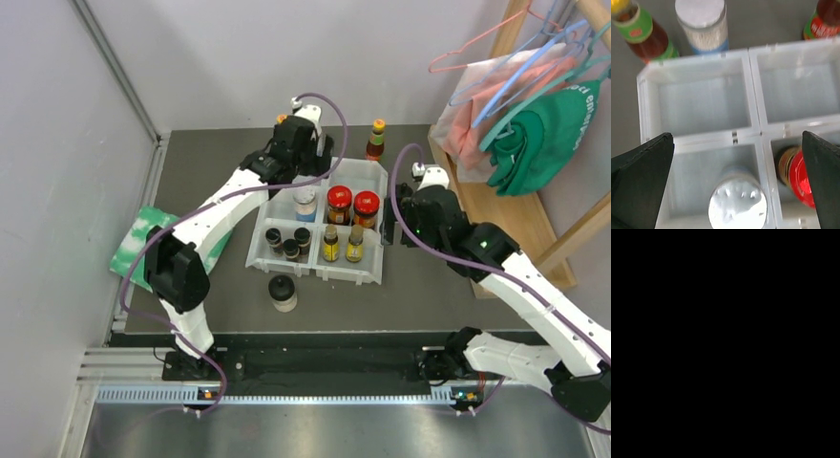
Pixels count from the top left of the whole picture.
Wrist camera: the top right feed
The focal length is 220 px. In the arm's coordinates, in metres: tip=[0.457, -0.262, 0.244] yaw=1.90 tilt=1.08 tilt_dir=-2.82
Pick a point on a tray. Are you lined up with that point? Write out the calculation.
Tray: at (749, 94)
Going straight down, the gripper lands at: (737, 146)
Error right in the image ≈ 0.016 m
Error up in the image ≈ 0.069 m
Image right, in the arm's axes = (cos(yaw), sin(yaw)) = (cos(1.90), sin(1.90)) = (-0.323, 0.946)
Image up, in the arm's axes = (-sin(yaw), cos(yaw)) = (-0.946, -0.323)
Move = error right · image right + error up · image up = 0.016 · (-0.323, 0.946) + 0.069 · (-0.946, -0.323) = (-0.070, -0.007) m
Goal = tip + move = (0.457, -0.262) + (-0.070, -0.007) = (0.387, -0.269) m
Distance to move = √((-0.070)² + (-0.007)²) = 0.070 m
Lined up (within 0.02 m)? 0.070 ≥ 0.02, so no
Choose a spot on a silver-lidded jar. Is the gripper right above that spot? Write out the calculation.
Silver-lidded jar: at (737, 211)
Going straight down, the gripper lands at: (737, 146)
Error right in the image ≈ 0.000 m
Error up in the image ≈ -0.064 m
Image right, in the arm's axes = (cos(yaw), sin(yaw)) = (cos(1.90), sin(1.90)) = (-0.323, 0.946)
Image up, in the arm's axes = (-sin(yaw), cos(yaw)) = (-0.946, -0.323)
Move = error right · image right + error up · image up = 0.000 · (-0.323, 0.946) + (-0.064) · (-0.946, -0.323) = (0.061, 0.021) m
Goal = tip + move = (0.457, -0.262) + (0.061, 0.021) = (0.518, -0.241) m
Distance to move = √(0.061² + 0.021²) = 0.065 m
Lined up (within 0.02 m)? 0.065 ≥ 0.02, so no
